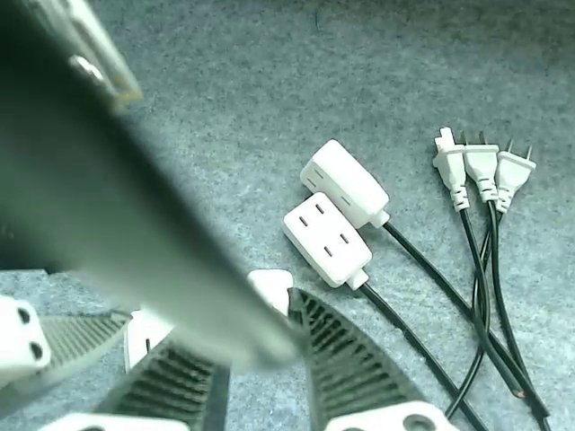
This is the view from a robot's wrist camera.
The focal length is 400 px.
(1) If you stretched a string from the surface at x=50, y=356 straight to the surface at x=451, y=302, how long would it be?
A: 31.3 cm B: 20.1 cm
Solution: B
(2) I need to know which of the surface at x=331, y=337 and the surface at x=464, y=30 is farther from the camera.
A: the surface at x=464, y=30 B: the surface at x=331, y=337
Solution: A
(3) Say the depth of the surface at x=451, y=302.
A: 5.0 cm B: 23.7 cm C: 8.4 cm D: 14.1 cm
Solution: B
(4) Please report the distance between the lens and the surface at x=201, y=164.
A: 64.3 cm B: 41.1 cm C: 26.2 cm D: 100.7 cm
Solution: C
